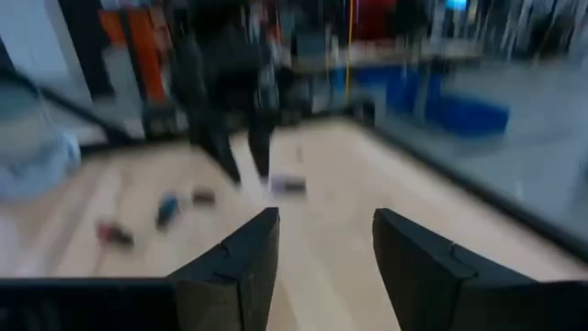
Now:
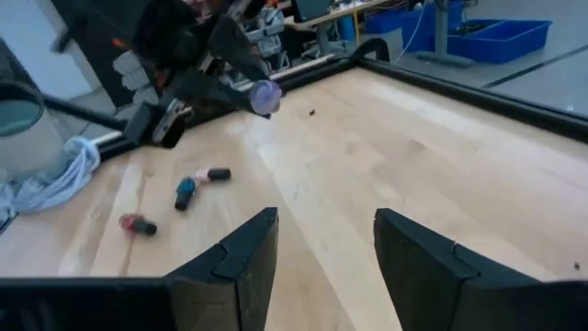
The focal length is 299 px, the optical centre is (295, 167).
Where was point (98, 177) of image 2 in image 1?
[74, 177]
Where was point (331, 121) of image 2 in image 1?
[316, 165]
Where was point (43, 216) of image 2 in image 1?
[6, 207]
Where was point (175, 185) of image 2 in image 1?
[157, 199]
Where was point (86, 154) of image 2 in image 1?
[68, 151]
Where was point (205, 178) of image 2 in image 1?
[188, 198]
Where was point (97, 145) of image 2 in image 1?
[79, 144]
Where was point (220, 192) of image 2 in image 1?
[203, 214]
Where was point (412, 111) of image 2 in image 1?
[390, 170]
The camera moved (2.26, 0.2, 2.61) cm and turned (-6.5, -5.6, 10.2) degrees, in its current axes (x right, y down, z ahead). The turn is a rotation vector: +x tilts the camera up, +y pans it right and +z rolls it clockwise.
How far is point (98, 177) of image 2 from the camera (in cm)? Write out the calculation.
In image 1: (74, 177)
Lens distortion: small
Without the rotation = (74, 177) rotated by (6.5, 5.6, -10.2) degrees = (119, 178)
Parallax in x = 119 - 98 = 21 px
Pixels from centre = 119 - 295 = -176 px
Depth = (focal length * move right - pixels from centre * move ahead) / parallax = (299 * 2.26 - (-176) * 2.61) / 21 = (675.74 - (-459.36)) / 21 = 1135.1 / 21 = 54.1 cm
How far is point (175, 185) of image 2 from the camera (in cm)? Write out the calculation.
In image 1: (157, 199)
Lens distortion: small
Without the rotation = (157, 199) rotated by (6.5, 5.6, -10.2) degrees = (196, 185)
Parallax in x = 196 - 175 = 21 px
Pixels from centre = 196 - 295 = -99 px
Depth = (focal length * move right - pixels from centre * move ahead) / parallax = (299 * 2.26 - (-99) * 2.61) / 21 = (675.74 - (-258.39)) / 21 = 934.13 / 21 = 44.5 cm
